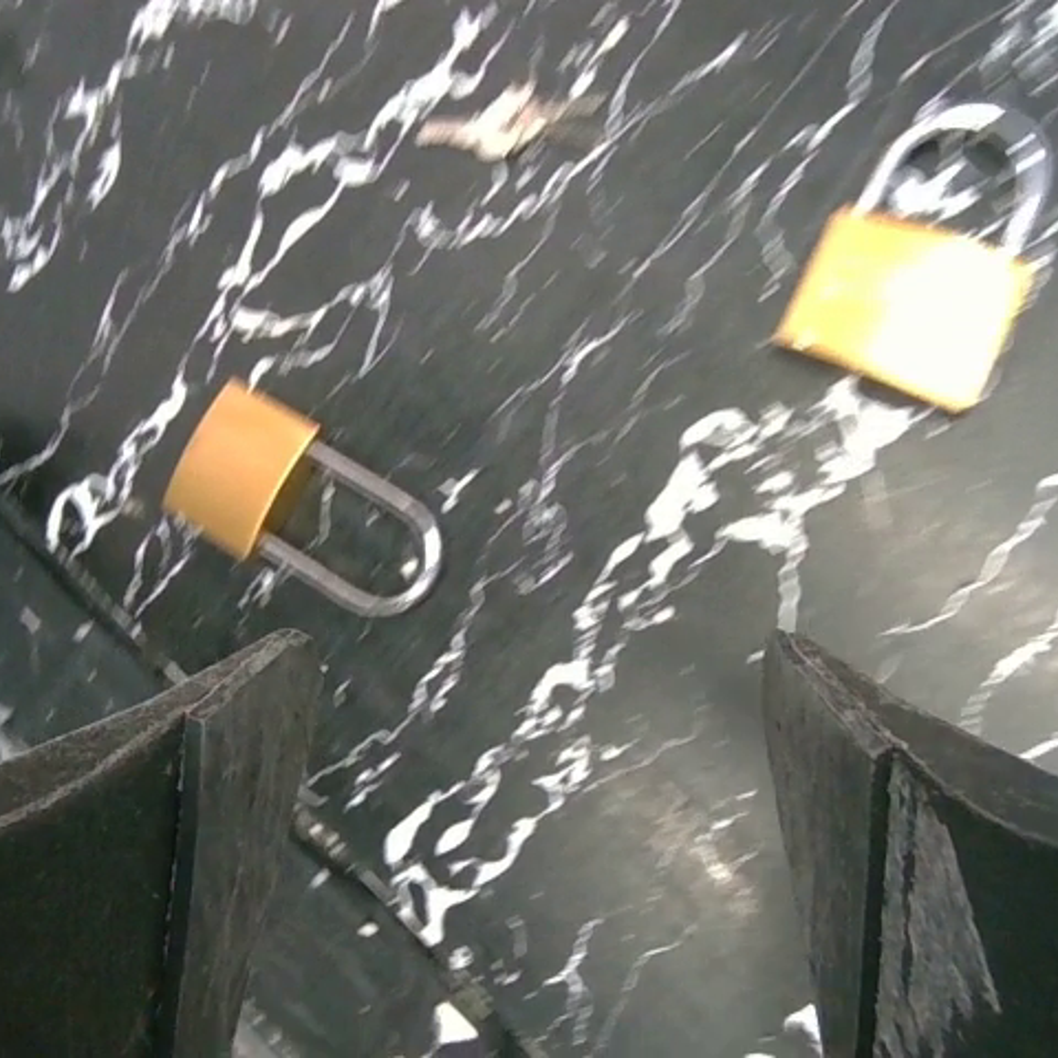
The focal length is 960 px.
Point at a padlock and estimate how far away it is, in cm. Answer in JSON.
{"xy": [909, 292], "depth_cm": 31.2}
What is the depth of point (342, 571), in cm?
36.9
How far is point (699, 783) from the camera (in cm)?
32.6
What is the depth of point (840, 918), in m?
0.10
